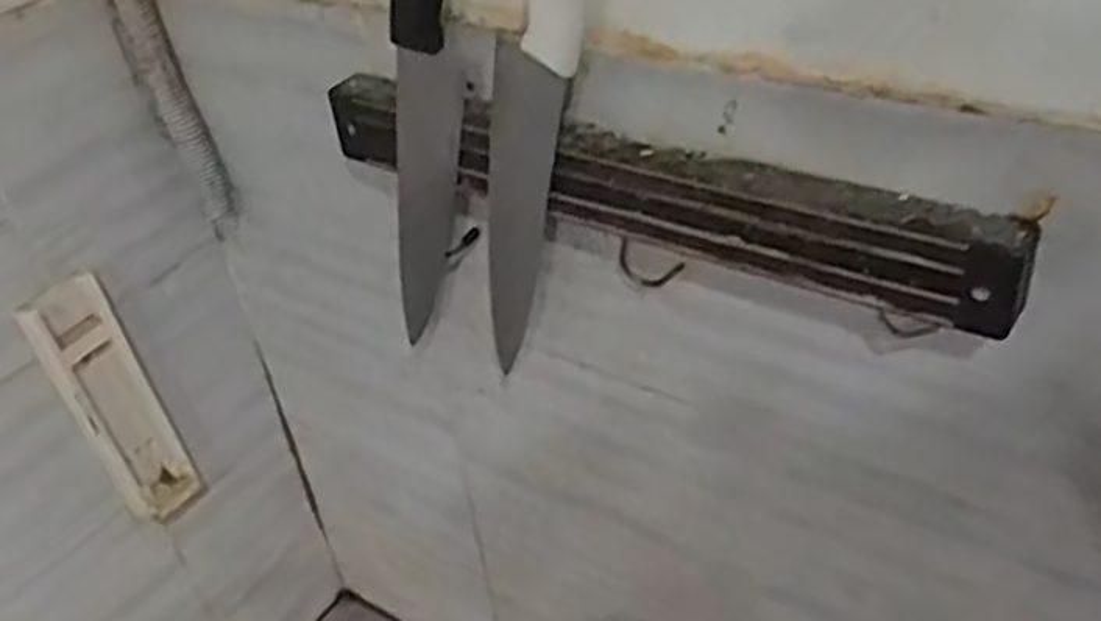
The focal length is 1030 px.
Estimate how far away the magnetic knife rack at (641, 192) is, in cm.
45.0
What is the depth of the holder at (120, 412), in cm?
66.5
